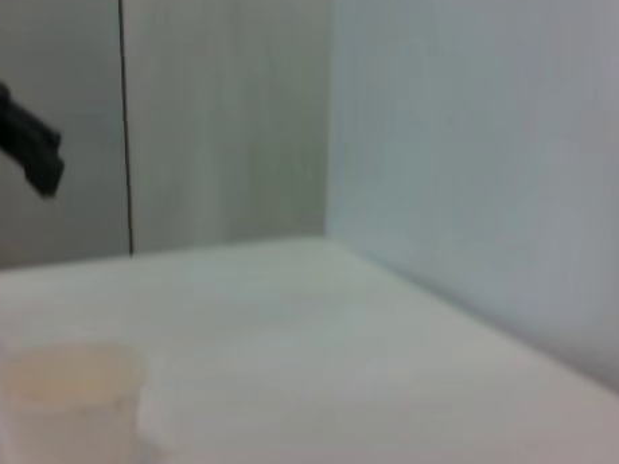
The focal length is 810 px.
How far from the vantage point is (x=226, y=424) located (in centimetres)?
52.4

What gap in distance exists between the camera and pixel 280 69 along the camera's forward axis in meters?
1.310

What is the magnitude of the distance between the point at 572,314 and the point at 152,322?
1.102 feet

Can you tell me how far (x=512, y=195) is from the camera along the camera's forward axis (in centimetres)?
67.4

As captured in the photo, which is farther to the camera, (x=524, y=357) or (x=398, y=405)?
(x=524, y=357)

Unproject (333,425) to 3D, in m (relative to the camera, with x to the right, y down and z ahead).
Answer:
(0.015, 0.125, 0.530)

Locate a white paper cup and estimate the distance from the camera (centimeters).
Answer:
[67,429], 37.7 centimeters

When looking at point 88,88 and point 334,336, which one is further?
point 88,88

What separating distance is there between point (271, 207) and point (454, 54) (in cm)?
72.1

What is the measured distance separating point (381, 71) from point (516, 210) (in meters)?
0.221

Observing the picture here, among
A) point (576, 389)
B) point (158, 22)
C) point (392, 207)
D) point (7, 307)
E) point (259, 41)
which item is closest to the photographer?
point (576, 389)

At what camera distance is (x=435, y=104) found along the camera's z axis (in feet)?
2.439

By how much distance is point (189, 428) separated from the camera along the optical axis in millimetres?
518

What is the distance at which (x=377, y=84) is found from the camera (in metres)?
0.821

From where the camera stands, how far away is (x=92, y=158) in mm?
1897

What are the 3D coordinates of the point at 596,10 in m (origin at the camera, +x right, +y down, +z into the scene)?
(0.201, -0.156, 0.577)

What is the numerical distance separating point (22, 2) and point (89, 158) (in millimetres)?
372

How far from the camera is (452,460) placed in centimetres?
49.8
